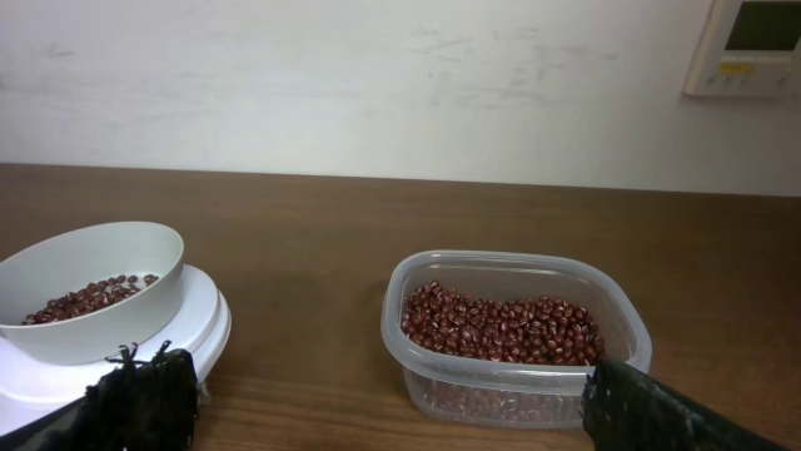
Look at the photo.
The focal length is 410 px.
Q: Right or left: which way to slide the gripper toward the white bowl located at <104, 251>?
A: I'm going with left.
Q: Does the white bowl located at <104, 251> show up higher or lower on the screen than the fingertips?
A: The white bowl located at <104, 251> is higher in the 2D image.
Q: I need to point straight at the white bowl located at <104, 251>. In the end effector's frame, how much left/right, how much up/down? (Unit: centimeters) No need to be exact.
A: Go 24 cm to the left and 8 cm down.
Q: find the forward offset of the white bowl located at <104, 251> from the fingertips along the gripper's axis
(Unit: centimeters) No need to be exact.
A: About 21 cm along the axis.
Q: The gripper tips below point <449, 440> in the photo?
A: No.
